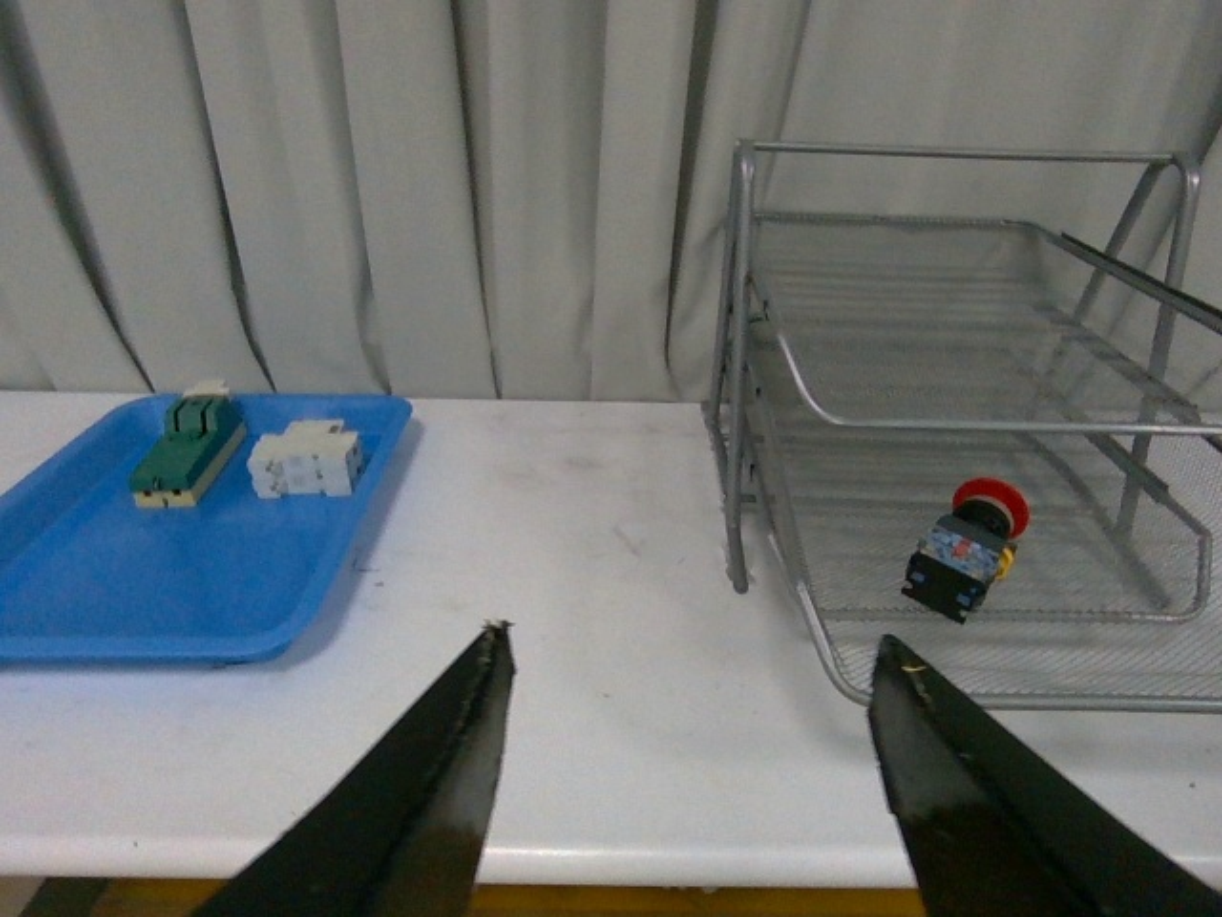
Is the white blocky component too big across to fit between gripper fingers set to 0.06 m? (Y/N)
Y
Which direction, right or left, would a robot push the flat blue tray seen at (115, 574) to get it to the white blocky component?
Right
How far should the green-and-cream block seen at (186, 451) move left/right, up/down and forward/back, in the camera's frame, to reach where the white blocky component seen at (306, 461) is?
Right: 0.102 m, down: 0.008 m, back: 0.013 m
